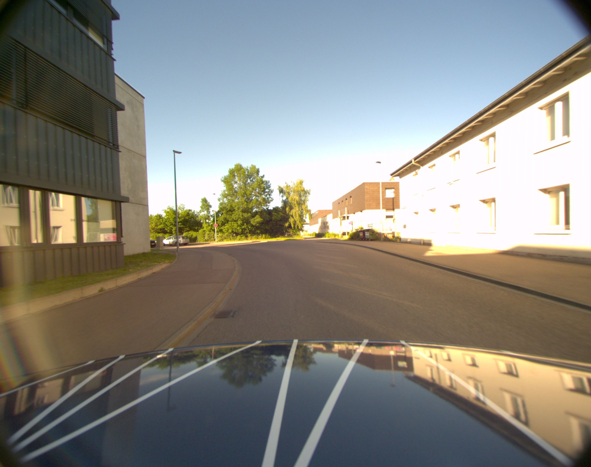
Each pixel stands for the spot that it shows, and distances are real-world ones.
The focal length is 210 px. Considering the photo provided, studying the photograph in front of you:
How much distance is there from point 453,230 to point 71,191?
17592mm

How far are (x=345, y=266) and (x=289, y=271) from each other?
2.74m

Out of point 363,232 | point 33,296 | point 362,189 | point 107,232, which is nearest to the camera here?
point 33,296

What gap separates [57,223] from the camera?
5.99 m

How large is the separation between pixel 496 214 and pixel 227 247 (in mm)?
23170

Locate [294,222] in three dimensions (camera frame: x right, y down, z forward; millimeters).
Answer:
(-535, -2640, 42089)

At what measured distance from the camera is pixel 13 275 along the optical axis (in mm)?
5047

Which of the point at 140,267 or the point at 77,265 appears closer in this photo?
the point at 77,265

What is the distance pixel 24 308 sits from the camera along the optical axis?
395 centimetres

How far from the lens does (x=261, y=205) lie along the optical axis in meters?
36.7

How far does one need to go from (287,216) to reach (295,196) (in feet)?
14.6

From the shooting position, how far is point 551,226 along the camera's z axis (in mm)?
7728

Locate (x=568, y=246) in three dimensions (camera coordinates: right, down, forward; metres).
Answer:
(8.96, 0.36, 6.85)

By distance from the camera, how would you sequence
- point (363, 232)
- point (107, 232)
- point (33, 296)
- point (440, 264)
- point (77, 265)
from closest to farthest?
point (33, 296)
point (77, 265)
point (107, 232)
point (440, 264)
point (363, 232)

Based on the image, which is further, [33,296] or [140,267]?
[140,267]

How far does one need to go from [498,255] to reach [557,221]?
2.31 metres

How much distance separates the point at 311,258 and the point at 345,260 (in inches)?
92.8

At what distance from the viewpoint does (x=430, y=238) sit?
576 inches

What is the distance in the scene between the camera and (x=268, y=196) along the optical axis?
3941 centimetres

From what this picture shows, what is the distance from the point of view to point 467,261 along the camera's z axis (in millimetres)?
8771

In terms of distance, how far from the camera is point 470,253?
10.9m

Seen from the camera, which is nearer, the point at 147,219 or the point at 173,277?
the point at 173,277

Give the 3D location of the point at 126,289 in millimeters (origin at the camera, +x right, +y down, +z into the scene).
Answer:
(-5051, 1607, 6163)
